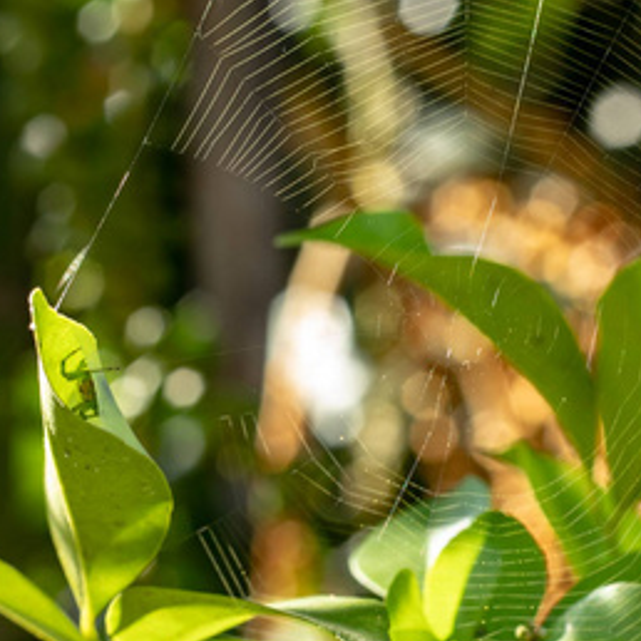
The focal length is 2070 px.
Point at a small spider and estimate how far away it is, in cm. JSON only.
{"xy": [83, 386], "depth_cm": 41.2}
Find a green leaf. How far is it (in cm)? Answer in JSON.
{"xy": [93, 470], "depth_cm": 39.9}
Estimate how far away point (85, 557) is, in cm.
41.8
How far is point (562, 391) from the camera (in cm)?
48.2
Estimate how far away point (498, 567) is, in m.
0.456
